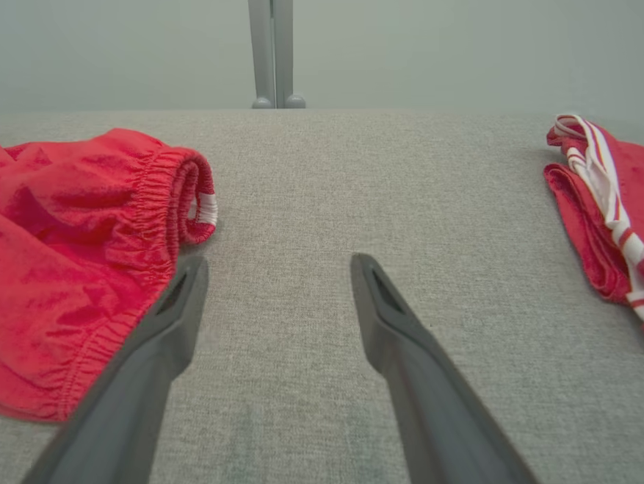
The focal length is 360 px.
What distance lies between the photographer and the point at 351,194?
0.254 meters

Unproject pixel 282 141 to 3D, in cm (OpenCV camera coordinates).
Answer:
(-3.3, -8.6, 30.7)

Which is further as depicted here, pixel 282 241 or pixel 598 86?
pixel 598 86

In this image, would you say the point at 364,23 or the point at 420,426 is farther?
the point at 364,23

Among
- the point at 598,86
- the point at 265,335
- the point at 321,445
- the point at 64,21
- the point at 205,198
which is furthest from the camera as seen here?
the point at 598,86

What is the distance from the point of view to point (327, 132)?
328 millimetres

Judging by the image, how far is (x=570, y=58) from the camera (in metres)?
0.663

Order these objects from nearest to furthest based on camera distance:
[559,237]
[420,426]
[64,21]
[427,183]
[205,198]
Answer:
[420,426] → [205,198] → [559,237] → [427,183] → [64,21]

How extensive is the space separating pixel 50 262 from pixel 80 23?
1.976 ft

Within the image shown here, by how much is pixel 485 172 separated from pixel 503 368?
0.158 metres

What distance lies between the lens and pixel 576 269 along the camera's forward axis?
22.0 cm

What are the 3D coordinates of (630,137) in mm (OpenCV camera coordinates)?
(289, -98, 374)

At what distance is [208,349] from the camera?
16.8 centimetres

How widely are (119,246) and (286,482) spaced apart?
0.131 m

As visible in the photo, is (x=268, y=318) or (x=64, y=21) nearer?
(x=268, y=318)

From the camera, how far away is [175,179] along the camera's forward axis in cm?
17.4

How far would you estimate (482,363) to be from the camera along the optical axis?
176 mm

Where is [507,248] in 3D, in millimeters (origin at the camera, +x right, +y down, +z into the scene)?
(107, 4, 227)

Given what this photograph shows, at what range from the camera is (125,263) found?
173 mm

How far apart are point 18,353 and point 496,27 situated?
2.465ft

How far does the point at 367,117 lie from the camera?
0.356 m

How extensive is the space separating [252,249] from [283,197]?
52 millimetres

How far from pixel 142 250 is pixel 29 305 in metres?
0.058
